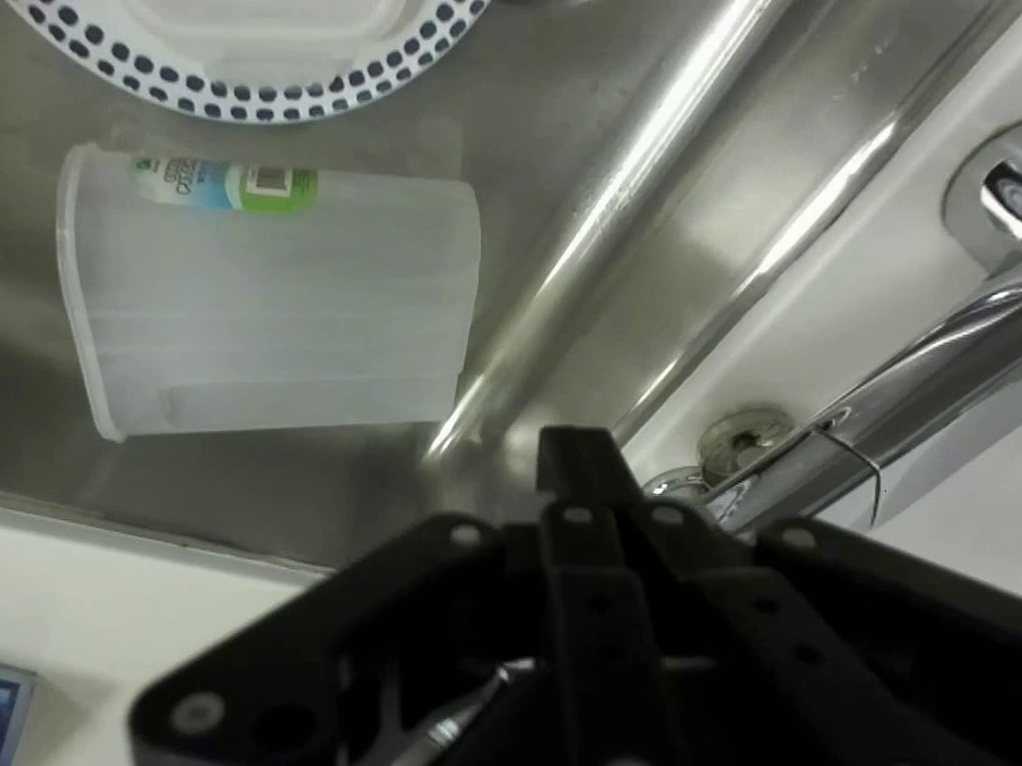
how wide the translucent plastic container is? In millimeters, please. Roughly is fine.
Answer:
About 207 mm.
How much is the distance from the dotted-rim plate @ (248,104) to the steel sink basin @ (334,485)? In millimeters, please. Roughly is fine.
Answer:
About 250 mm.
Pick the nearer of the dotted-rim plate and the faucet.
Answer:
The faucet.
